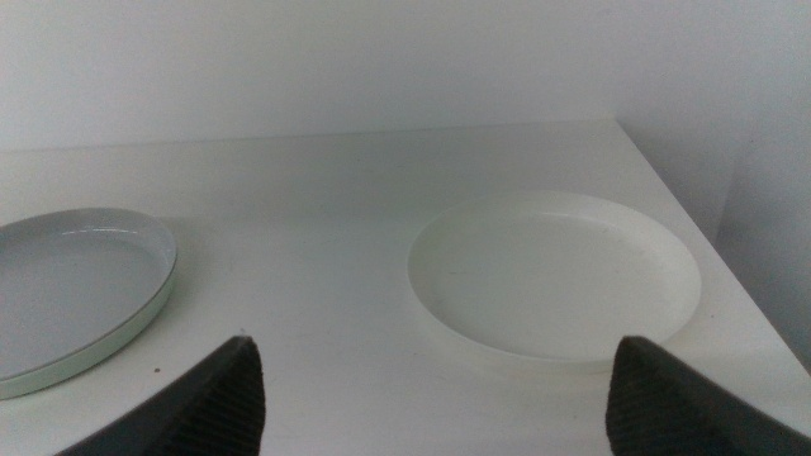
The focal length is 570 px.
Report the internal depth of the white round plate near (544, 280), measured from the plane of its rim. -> About 15 mm.
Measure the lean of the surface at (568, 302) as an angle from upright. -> About 89 degrees.
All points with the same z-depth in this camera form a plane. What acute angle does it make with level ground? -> About 57 degrees.
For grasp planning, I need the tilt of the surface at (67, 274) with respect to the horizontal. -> About 2 degrees.
